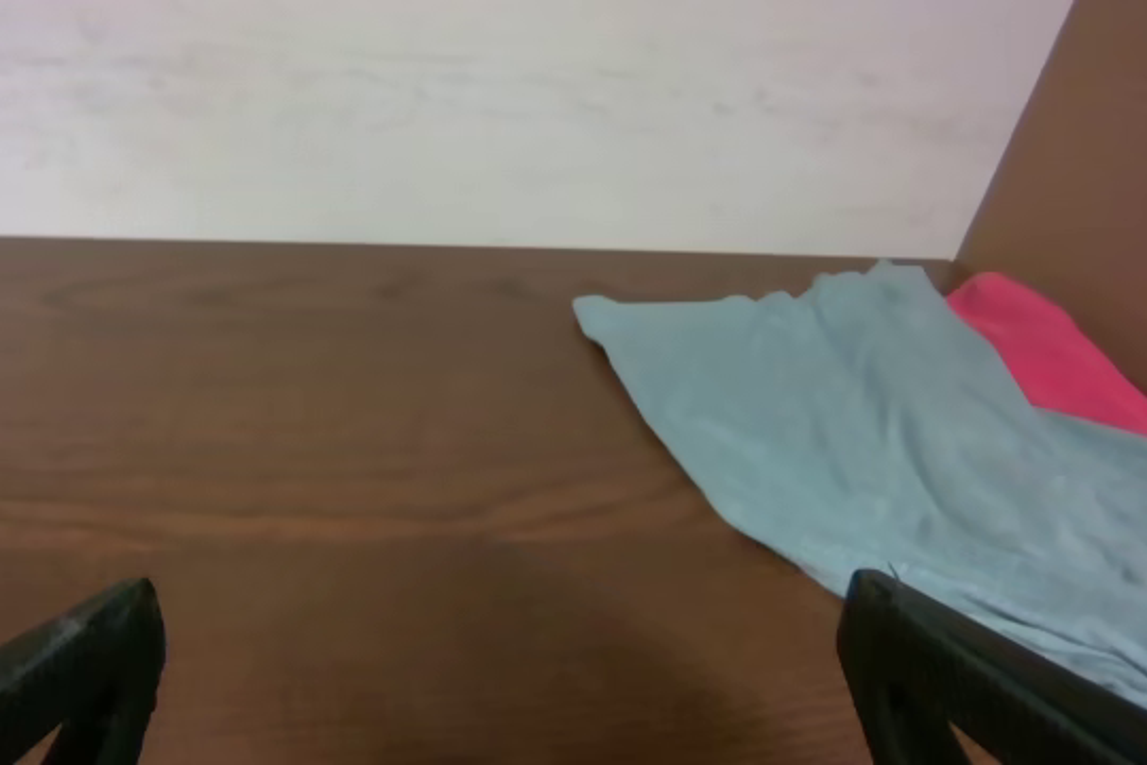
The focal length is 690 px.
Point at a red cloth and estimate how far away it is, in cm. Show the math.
Position in the image: (1067, 349)
Endpoints: (966, 281), (1130, 432)
Size in the image = √((1130 - 966)² + (432 - 281)²) = 223 px
Actual size ≈ 15.5 cm
Depth = focal length · actual size / size in the image = 690 · 15.5 / 223 = 48.0 cm
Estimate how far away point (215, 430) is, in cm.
37.5
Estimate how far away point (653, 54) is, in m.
0.517
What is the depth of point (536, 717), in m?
0.255
